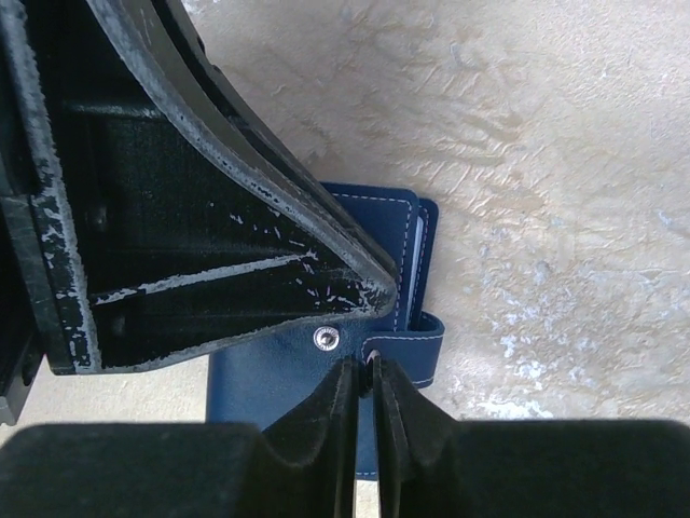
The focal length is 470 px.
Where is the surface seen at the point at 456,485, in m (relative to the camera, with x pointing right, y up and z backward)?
(0.011, -0.022, -0.044)

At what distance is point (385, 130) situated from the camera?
17.0cm

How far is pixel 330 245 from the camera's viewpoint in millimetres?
119

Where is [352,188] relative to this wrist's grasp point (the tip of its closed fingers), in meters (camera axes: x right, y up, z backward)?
(-0.004, 0.060, -0.003)

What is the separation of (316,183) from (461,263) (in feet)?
0.245

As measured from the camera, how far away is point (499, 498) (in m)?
0.038

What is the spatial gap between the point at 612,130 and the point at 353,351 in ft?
0.395

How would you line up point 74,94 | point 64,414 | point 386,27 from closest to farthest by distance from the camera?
point 74,94
point 386,27
point 64,414

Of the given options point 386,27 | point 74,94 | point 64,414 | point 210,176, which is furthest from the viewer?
point 64,414

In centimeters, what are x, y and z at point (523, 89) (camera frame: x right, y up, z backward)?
(6.3, 6.0, -16.1)

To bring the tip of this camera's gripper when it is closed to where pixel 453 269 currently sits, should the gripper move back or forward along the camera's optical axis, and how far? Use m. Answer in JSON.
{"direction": "forward", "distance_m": 0.031}

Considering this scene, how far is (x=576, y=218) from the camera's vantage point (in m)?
0.168

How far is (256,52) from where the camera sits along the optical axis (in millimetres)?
169

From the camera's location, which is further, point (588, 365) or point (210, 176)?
point (588, 365)

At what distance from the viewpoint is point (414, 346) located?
161mm

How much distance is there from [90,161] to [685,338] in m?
0.203

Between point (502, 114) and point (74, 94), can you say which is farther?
point (502, 114)

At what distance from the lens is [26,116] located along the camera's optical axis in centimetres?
7.4

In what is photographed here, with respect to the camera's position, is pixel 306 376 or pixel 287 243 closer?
pixel 287 243

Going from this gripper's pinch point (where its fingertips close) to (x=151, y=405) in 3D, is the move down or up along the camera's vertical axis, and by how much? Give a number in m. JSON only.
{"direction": "down", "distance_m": 0.025}

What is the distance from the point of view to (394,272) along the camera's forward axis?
140mm

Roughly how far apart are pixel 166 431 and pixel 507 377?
171 mm

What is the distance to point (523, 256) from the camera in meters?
0.173

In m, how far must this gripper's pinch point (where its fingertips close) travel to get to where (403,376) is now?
0.028

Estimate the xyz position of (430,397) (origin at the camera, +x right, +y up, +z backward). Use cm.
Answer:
(3.5, -5.7, -19.0)

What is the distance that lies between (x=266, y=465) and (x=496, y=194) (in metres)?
0.146

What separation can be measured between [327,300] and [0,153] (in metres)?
0.081
